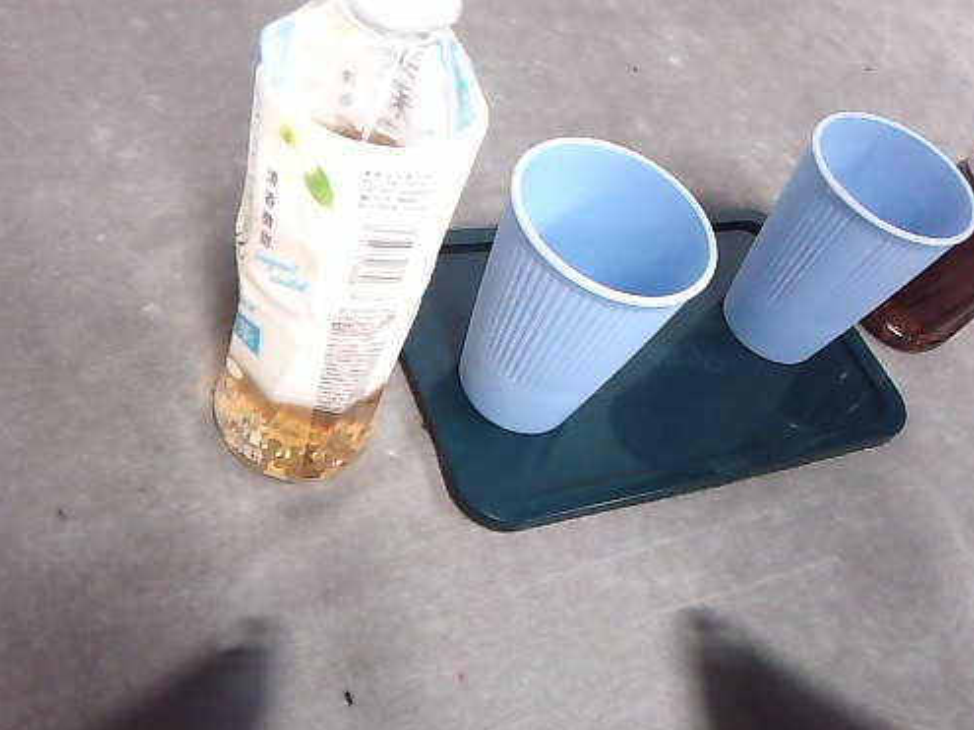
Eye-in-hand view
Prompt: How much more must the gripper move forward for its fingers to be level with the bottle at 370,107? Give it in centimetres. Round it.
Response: 14 cm

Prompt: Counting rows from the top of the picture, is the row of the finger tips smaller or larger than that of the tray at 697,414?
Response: larger

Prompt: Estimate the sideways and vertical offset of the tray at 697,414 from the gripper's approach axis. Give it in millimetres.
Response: right by 104 mm, then down by 77 mm

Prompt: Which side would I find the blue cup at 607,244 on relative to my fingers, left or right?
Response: right

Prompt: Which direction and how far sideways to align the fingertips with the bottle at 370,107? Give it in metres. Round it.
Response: left by 0.03 m

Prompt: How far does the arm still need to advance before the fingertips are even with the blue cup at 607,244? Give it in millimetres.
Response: 276 mm

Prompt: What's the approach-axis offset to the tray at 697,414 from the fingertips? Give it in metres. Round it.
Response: 0.31 m

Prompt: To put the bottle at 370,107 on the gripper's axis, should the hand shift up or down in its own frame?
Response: up

